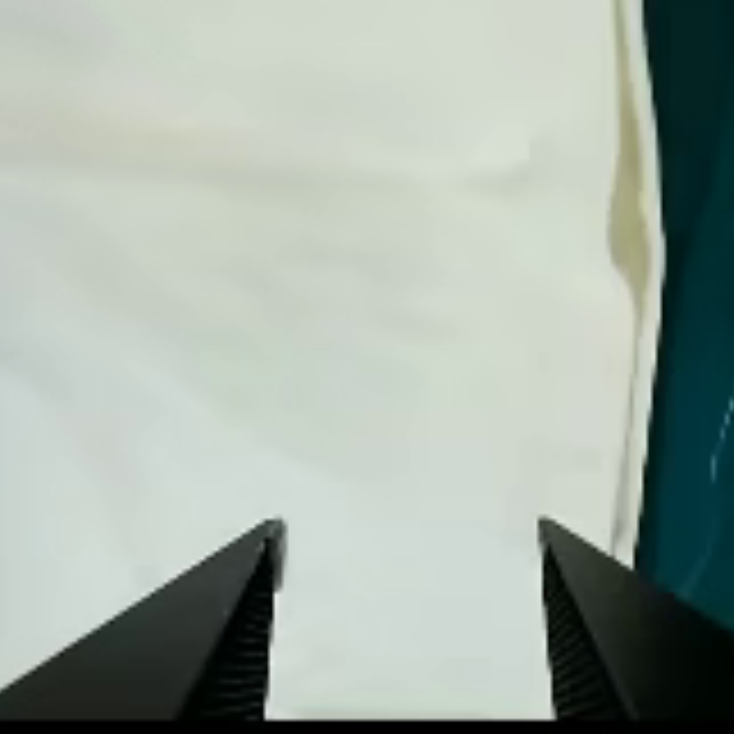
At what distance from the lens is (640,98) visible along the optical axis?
269 millimetres

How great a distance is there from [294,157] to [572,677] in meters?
0.193

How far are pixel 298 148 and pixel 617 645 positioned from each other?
0.206 m

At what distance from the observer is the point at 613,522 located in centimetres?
29.8

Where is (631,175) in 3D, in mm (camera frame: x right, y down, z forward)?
(69, -50, 274)

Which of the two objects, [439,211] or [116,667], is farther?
[439,211]

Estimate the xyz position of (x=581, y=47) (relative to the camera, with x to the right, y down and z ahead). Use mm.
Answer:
(55, -82, 270)

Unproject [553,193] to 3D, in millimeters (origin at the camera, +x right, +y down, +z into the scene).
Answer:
(50, -46, 281)

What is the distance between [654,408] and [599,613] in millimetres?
166

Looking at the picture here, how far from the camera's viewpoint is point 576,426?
29.4 cm

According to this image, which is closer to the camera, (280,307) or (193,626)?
(193,626)

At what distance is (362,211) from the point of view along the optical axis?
11.71 inches

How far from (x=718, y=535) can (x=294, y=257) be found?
0.144 m

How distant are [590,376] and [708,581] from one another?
6.8 centimetres

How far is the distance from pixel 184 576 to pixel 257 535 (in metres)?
0.019

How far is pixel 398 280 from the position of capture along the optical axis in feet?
0.980

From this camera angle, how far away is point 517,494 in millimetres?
303

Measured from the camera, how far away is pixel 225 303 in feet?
1.038

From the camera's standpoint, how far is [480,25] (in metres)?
0.276

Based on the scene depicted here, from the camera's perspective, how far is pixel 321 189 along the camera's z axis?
300 millimetres

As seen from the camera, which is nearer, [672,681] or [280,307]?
[672,681]
